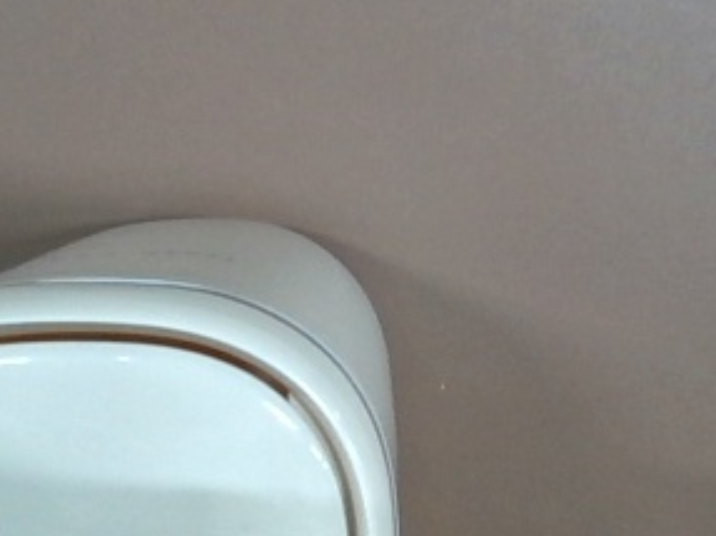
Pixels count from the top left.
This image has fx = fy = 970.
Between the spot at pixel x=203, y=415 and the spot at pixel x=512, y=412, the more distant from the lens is the spot at pixel x=512, y=412.
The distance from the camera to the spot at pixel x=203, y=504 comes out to 19 cm.
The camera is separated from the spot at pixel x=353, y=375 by 21 cm.
